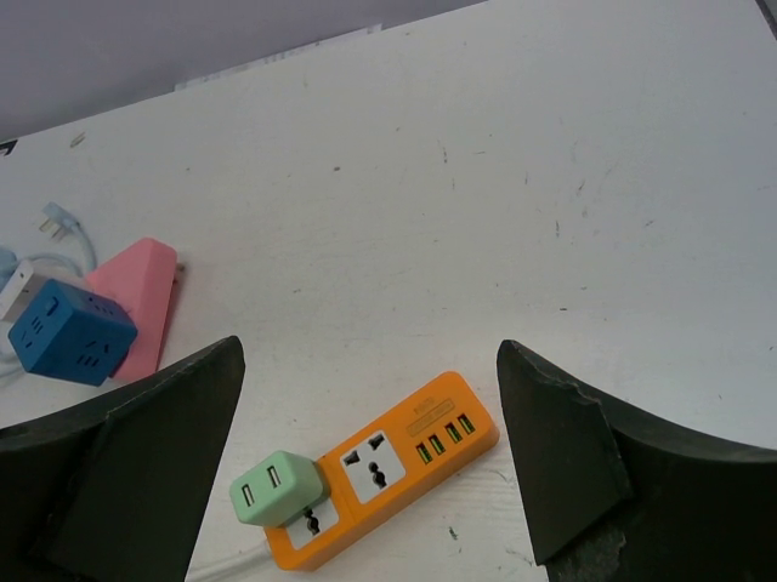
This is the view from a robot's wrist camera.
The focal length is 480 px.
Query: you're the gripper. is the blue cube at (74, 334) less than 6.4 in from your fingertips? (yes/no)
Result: No
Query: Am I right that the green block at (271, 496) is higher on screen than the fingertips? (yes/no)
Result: No
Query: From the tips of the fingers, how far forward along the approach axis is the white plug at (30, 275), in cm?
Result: 19.1 cm
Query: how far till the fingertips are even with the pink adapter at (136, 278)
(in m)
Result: 0.205 m
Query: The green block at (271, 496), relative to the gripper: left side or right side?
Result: Left
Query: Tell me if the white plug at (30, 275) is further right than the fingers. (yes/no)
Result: No
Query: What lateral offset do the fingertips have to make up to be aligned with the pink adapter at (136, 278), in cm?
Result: 22.7 cm to the left
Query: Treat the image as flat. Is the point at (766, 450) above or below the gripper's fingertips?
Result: Below
